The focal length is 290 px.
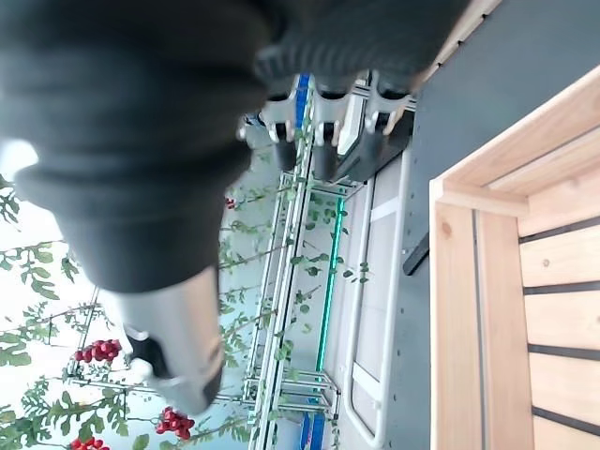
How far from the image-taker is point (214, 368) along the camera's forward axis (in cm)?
8.0

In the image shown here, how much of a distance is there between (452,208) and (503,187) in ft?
0.194

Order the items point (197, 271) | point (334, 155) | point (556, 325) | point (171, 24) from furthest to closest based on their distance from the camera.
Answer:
point (556, 325) > point (334, 155) > point (197, 271) > point (171, 24)

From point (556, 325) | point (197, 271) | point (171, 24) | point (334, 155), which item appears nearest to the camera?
point (171, 24)

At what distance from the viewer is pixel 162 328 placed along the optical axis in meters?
0.067

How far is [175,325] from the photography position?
6.8 cm

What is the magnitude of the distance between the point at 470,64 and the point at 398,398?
58.9cm

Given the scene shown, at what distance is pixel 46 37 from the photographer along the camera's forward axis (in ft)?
0.134

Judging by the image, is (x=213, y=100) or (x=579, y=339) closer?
(x=213, y=100)

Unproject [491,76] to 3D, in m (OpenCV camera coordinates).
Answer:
(0.313, -0.248, 0.450)

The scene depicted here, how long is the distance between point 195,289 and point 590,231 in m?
0.340

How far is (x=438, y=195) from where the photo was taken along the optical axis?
30.4cm

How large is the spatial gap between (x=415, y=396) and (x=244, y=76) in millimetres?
543

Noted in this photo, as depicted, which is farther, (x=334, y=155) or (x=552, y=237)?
(x=552, y=237)

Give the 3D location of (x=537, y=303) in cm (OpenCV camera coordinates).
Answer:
(24.3, 6.2, 28.5)

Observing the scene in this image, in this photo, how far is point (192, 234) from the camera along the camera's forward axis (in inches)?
2.45

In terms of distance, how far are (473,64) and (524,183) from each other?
32.4cm

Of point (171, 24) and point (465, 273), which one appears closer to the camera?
point (171, 24)

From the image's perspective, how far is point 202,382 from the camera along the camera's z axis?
3.02 inches

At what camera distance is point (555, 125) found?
0.216m

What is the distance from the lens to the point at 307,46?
0.072 metres

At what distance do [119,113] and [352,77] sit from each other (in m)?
0.105

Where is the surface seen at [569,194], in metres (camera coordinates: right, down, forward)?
(0.266, -0.042, 0.276)
